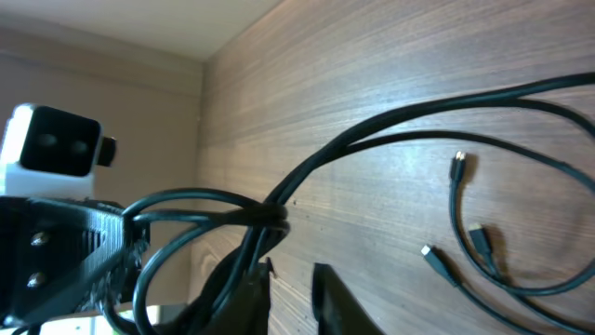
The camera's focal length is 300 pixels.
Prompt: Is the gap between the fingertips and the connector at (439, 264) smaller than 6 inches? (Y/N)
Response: N

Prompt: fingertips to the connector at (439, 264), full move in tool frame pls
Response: right: 5.5 inches / down: 5.4 inches / forward: 6.1 inches

